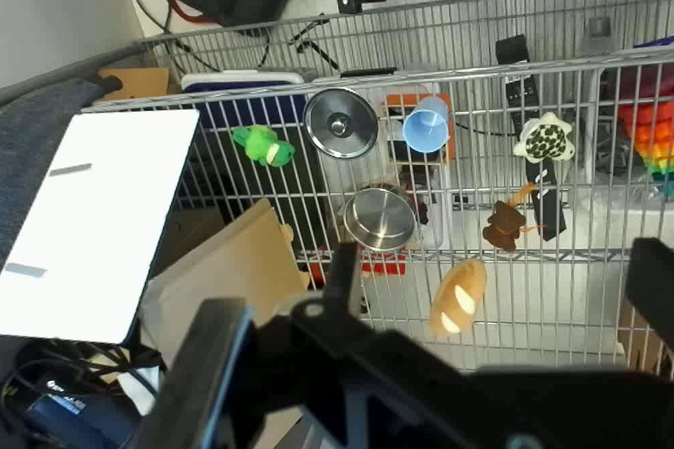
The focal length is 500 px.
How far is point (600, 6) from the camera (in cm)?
102.9
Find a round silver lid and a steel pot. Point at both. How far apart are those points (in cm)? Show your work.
Round silver lid: at (342, 123), depth ≈ 59.4 cm
Steel pot: at (380, 221), depth ≈ 64.4 cm
Difference in the image plane ≈ 12.7 cm
Depth difference = 64.4 - 59.4 = 5.0 cm
Total distance = √(difference in the image plane² + depth difference²) = √(12.7² + 5.0²) = 13.6 cm
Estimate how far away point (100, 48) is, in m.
1.258
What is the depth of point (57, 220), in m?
0.609
